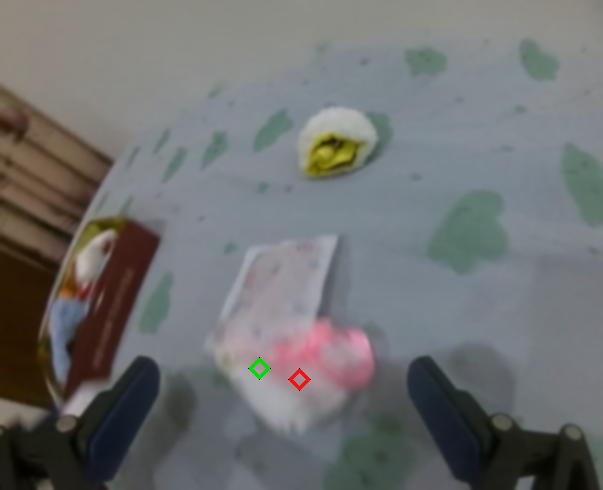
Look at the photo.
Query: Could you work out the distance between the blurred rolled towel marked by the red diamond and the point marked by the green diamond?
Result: roughly 2.3 cm
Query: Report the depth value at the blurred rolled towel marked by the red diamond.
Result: roughly 13.5 cm
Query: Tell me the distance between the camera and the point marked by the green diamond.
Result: roughly 14.4 cm
